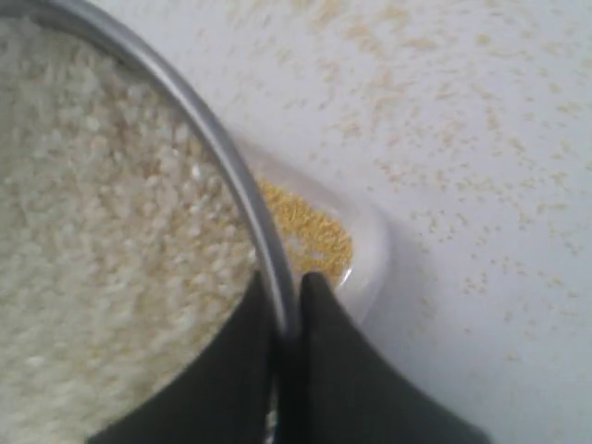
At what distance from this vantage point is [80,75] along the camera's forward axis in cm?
13.1

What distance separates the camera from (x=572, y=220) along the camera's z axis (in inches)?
7.56

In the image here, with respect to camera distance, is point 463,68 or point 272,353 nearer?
point 272,353

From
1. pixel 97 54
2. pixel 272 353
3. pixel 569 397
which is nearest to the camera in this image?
pixel 272 353

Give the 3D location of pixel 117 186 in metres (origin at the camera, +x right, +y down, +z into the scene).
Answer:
(-0.051, -0.004, 0.133)

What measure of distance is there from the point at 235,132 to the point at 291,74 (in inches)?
1.49

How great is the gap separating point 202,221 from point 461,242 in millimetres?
114

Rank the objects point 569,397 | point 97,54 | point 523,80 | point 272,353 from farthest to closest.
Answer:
point 523,80
point 569,397
point 97,54
point 272,353

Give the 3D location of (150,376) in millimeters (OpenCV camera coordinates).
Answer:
(-42, 51, 133)

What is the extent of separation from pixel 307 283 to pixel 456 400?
0.105 meters

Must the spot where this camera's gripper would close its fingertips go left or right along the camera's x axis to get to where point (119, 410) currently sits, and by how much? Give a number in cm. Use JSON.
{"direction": "left", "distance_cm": 5.0}

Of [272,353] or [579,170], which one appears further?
[579,170]

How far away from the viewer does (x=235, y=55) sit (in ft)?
0.683

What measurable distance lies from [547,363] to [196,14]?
21.2 cm

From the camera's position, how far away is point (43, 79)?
0.437 ft

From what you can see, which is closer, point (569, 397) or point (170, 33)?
point (569, 397)

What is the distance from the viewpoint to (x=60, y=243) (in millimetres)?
136

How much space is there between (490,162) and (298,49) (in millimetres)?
99

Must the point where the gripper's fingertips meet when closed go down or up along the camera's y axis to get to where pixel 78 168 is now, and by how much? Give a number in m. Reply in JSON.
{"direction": "up", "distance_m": 0.041}

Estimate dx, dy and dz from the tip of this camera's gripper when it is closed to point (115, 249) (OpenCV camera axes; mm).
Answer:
(-52, -18, 14)

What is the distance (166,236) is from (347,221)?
0.270ft

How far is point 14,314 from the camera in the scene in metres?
0.137

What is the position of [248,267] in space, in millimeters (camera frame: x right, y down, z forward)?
(-13, 19, 129)

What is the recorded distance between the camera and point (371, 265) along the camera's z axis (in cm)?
18.5

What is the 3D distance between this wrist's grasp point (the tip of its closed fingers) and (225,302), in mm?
22

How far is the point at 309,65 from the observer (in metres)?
0.208

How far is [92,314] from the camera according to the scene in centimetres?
13.5
